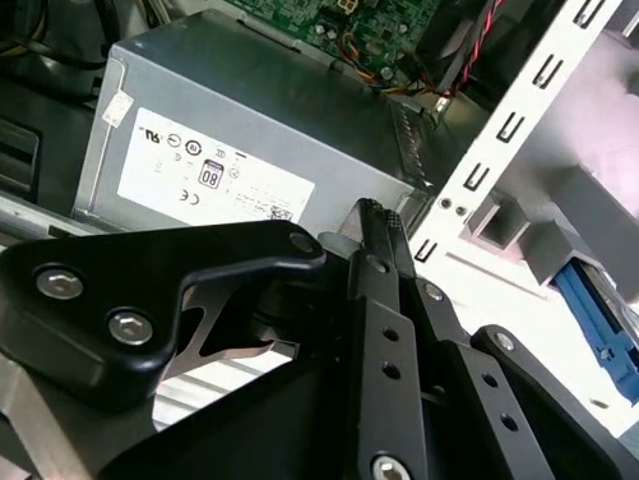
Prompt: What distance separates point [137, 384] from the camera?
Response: Its depth is about 2.8in.

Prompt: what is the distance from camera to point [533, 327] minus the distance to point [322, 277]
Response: Point [533, 327] is farther by 12.8in.

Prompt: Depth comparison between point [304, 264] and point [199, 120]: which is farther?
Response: I'd go with point [199, 120].

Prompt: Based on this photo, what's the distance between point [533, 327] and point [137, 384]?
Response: roughly 17.1in

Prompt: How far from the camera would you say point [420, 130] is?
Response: About 11.9in.

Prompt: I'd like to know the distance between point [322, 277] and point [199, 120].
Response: Straight line: 4.6in.

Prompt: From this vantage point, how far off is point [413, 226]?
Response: I'd say 8.3in.

